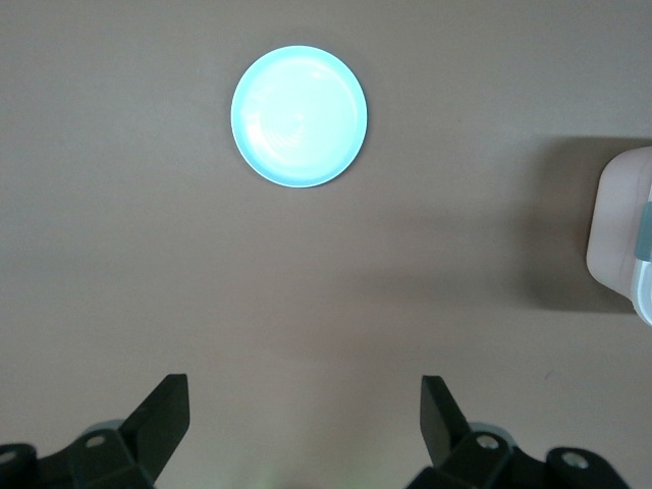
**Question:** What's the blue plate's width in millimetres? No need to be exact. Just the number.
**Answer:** 184

